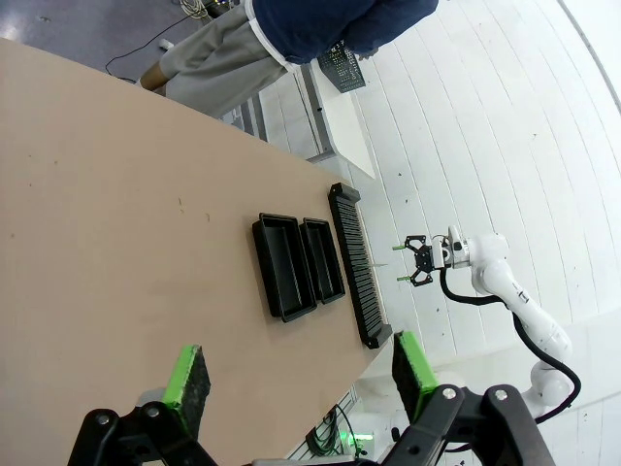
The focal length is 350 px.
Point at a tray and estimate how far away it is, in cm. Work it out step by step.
Pixel: (281, 237)
Edge pixels: (272, 215), (295, 317)
Apparent size = sqrt((295 - 272)**2 + (317 - 215)**2) = 105 px
Real size ~ 18.8 cm
Depth = focal length * real size / apparent size = 350 * 18.8 / 105 = 62.7 cm
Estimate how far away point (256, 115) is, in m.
2.56
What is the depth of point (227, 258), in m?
0.52
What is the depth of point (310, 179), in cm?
90.1
